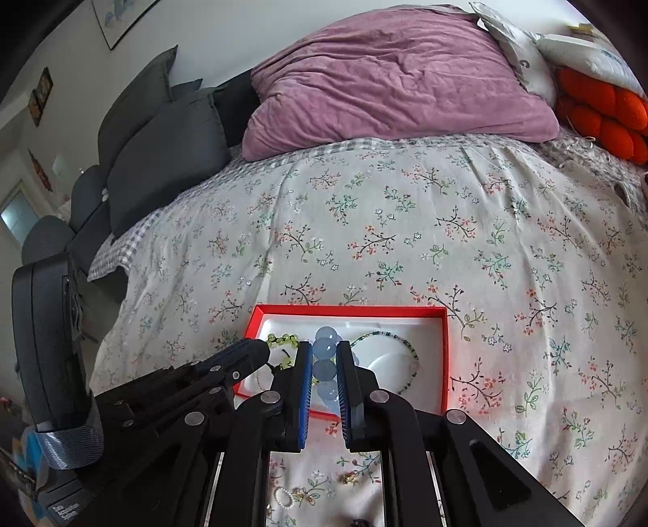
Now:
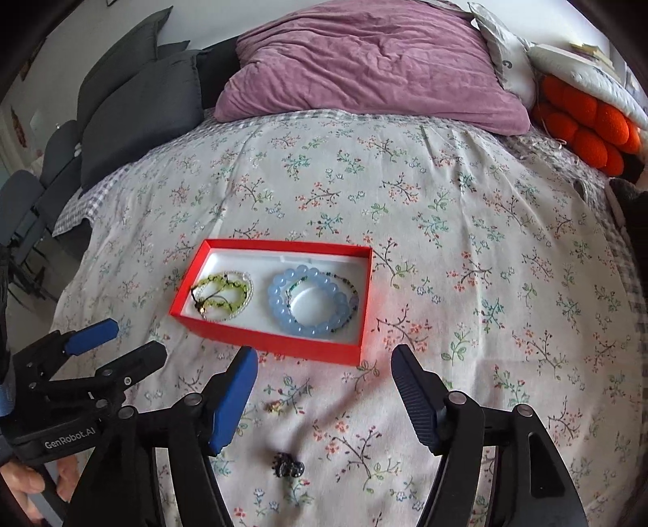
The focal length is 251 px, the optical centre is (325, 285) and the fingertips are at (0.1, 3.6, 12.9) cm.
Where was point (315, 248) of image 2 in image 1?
[383, 311]
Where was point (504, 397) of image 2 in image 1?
[571, 439]
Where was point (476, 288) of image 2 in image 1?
[544, 329]
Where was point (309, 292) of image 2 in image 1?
[384, 358]
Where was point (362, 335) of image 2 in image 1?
[443, 399]
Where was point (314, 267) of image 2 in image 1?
[385, 332]
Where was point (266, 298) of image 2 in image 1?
[334, 368]
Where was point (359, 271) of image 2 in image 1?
[433, 333]
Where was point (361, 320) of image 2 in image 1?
[441, 384]
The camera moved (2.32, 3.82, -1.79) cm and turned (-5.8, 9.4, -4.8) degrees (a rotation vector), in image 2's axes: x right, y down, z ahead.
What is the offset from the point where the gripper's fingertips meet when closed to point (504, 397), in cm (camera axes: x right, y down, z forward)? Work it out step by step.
Match in image 1: (571, 439)
Lens distortion: too large to triangulate
Estimated depth: about 16.8 cm
Right of the camera: about 16.3 cm
Down from the camera: about 10.3 cm
From the fingertips = (right, down, depth) - fingertips = (16.3, 10.3, 16.8) - (0.1, 3.6, 12.9) = (16.2, 6.7, 3.9) cm
Would closing now pinch that exact spot? no
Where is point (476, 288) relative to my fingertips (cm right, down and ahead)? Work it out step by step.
Match in image 1: (544, 329)
Lens distortion: too large to triangulate
Estimated depth: about 23.2 cm
Right of the camera: about 16.1 cm
Down from the camera: about 0.4 cm
From the fingertips = (right, down, depth) - fingertips = (16.1, 0.4, 23.2) - (0.1, 3.6, 12.9) = (16.0, -3.2, 10.3) cm
Would closing now pinch that exact spot? no
